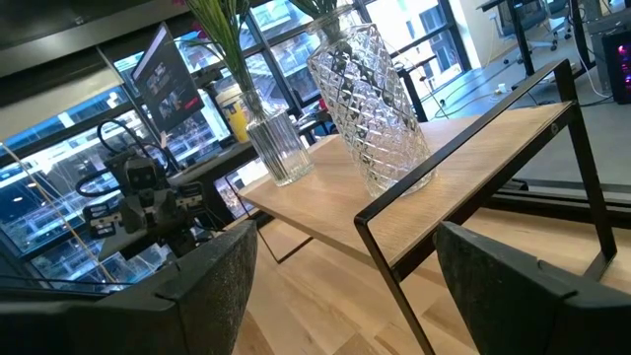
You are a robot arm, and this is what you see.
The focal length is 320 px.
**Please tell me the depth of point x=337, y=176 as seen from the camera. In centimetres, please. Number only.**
35.4

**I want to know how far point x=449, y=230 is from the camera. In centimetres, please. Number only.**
9.7

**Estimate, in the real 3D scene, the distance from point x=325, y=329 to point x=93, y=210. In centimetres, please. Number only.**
43.3

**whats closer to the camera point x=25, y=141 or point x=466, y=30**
point x=25, y=141

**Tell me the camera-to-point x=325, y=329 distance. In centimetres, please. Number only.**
36.8

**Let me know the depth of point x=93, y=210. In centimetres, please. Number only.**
52.5

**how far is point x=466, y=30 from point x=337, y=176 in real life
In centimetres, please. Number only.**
392.4

